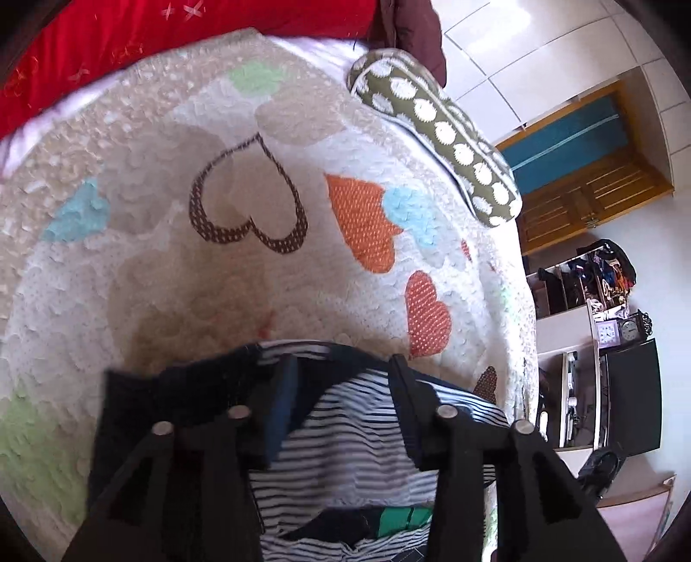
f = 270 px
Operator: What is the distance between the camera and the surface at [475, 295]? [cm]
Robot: 34.9 cm.
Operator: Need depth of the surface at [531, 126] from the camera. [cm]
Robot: 160.5 cm.
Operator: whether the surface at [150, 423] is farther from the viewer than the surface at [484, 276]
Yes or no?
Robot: No.
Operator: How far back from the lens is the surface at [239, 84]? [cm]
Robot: 21.0 cm.
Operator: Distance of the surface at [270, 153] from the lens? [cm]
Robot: 21.6 cm.
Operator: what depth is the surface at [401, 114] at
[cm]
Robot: 34.9 cm.
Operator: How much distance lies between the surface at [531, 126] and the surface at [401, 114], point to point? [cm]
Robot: 238.6 cm.
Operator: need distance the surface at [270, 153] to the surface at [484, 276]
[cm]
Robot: 36.3 cm.
